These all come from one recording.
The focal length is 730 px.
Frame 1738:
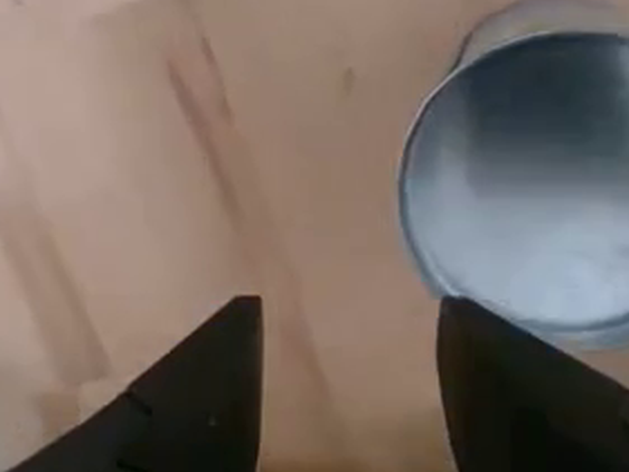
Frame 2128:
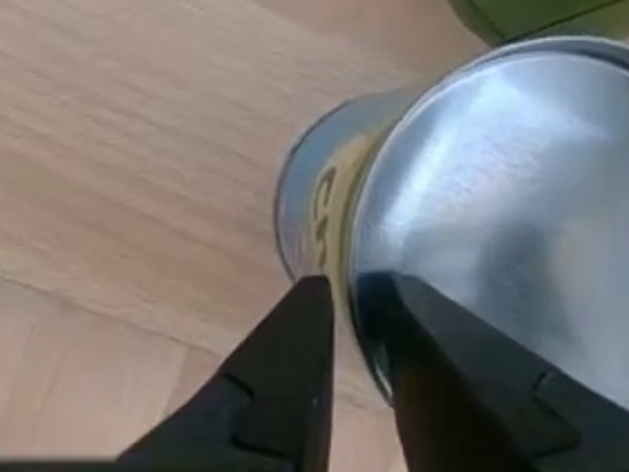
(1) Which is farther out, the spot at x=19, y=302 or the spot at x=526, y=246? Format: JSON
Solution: {"estimate": "spot at x=19, y=302"}
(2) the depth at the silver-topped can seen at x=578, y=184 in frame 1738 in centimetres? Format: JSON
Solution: {"estimate_cm": 14.5}
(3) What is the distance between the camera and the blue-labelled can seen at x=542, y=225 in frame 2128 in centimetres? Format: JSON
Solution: {"estimate_cm": 11.4}
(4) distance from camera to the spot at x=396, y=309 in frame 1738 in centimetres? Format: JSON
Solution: {"estimate_cm": 26.6}
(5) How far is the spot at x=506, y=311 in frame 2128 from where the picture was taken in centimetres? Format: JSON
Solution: {"estimate_cm": 11.5}
